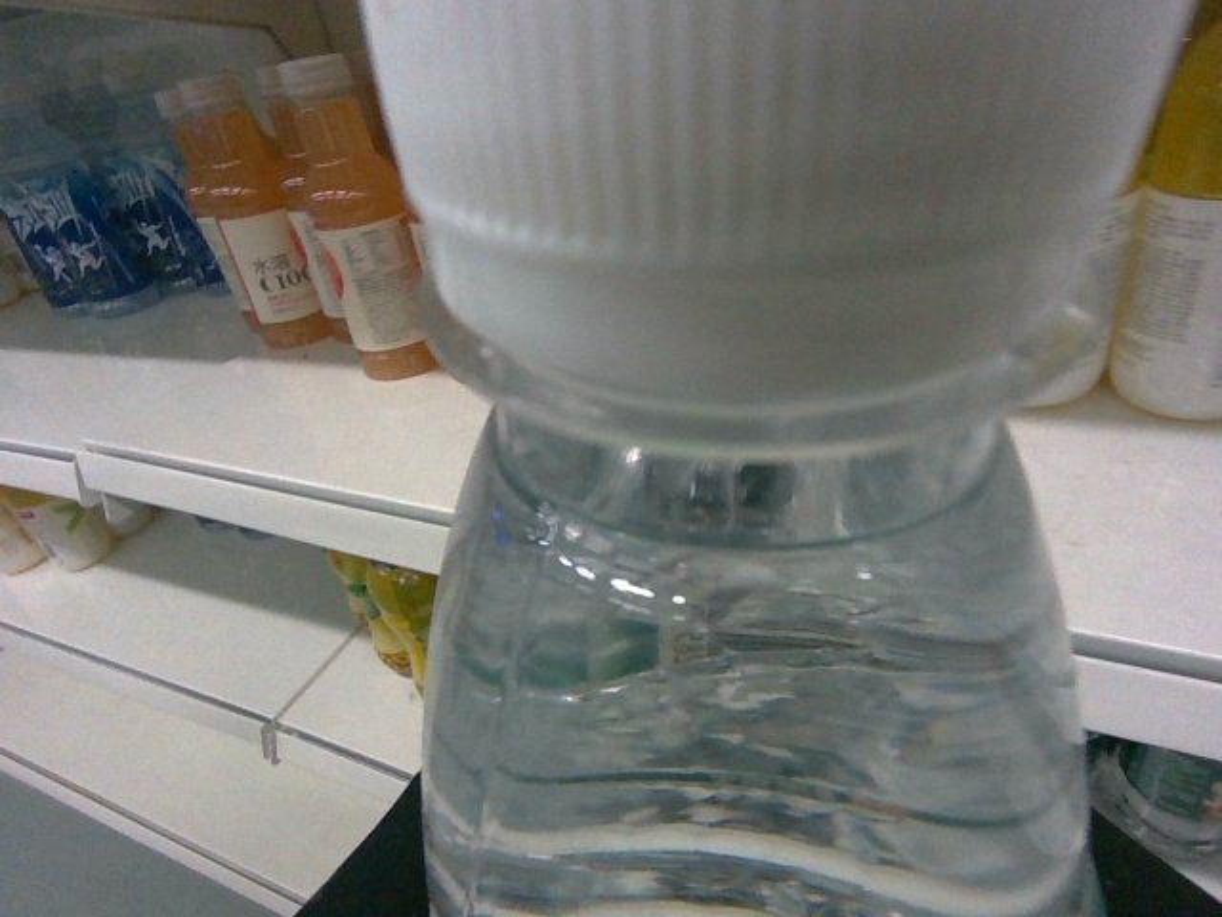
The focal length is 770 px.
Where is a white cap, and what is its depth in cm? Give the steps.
Pixel: (312, 75)
Edges: (283, 81), (348, 69)
Size in pixels = √((348 - 283)² + (81 - 69)²) = 66 px
True size ≈ 3.9 cm
Distance = focal length · true size / size in pixels = 770 · 3.9 / 66 = 45.5 cm
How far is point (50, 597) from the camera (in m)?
0.929
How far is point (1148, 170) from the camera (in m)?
0.324
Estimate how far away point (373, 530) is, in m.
0.406
